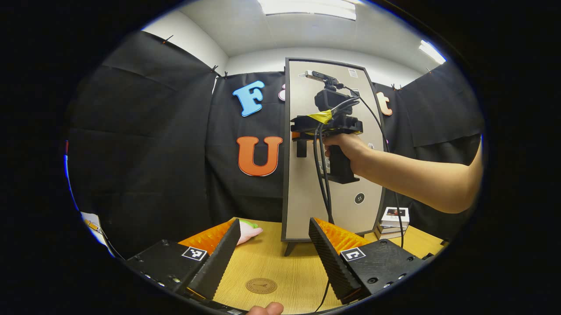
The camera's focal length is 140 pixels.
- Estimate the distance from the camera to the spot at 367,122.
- 41.7 cm
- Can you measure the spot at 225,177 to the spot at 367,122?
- 85.6 cm
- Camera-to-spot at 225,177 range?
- 86.8 cm
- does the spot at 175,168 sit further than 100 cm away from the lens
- no
